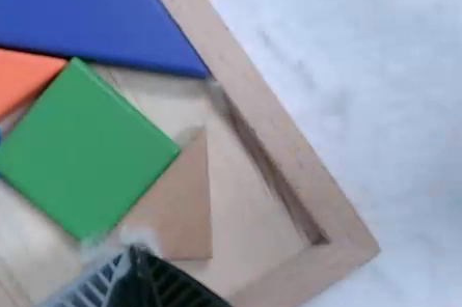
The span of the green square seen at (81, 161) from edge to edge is 35 millimetres.
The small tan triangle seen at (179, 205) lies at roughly 123 millimetres from the camera.
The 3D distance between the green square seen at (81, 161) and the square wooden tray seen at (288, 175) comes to 52 millimetres.
